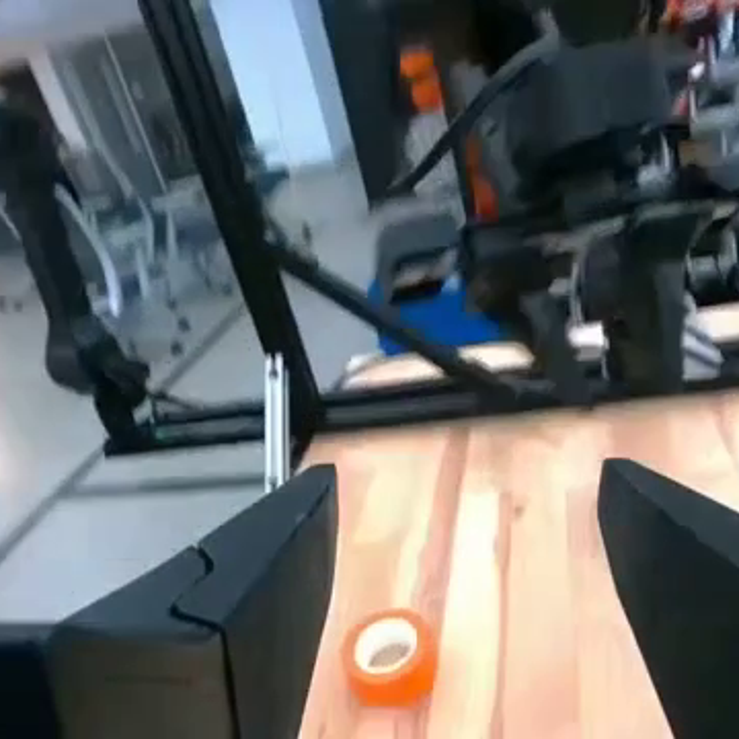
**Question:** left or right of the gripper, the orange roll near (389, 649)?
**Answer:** left

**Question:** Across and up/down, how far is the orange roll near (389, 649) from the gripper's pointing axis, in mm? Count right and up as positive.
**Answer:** -21, -277

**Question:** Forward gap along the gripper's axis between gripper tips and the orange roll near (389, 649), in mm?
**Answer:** 261

